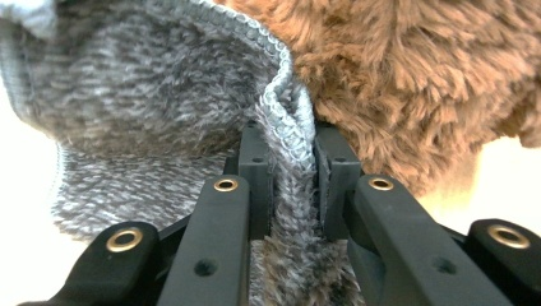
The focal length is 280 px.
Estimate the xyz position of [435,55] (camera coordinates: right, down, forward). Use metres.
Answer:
(0.056, -0.033, 0.093)

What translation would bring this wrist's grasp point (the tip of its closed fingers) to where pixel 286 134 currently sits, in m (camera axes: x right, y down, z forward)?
(0.000, -0.001, -0.019)

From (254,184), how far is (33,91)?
0.305 feet

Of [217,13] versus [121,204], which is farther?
[121,204]

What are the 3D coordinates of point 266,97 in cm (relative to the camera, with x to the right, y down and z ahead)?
(-0.1, -1.8, 9.0)

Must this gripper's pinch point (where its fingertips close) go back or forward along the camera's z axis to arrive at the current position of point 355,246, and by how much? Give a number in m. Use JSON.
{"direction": "back", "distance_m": 0.030}

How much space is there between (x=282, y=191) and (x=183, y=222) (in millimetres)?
32

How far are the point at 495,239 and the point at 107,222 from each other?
0.170 meters

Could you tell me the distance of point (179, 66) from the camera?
0.366ft

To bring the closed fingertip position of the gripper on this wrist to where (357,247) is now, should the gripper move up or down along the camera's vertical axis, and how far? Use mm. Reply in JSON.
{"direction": "down", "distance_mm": 31}

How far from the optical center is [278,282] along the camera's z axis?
0.095 m

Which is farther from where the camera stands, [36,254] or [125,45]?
[36,254]

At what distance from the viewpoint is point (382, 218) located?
0.208 ft

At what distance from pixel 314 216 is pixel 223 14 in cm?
7.7

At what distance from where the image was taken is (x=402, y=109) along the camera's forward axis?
0.331ft

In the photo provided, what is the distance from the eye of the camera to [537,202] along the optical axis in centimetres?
17.1

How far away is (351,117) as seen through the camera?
0.345ft

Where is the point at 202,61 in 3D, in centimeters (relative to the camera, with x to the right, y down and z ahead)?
(-2.7, -3.7, 11.1)

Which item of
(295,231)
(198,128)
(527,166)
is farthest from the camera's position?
(527,166)

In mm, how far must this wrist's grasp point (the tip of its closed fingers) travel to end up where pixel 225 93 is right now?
35

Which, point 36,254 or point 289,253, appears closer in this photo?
point 289,253

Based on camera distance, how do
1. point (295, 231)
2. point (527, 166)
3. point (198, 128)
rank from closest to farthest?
point (295, 231) → point (198, 128) → point (527, 166)

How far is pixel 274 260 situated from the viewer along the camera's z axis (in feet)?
0.311

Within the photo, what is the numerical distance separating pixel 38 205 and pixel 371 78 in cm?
20.2

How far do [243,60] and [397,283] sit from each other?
0.088 meters

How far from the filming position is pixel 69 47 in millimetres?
100

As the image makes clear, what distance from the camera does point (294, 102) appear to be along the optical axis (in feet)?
0.326
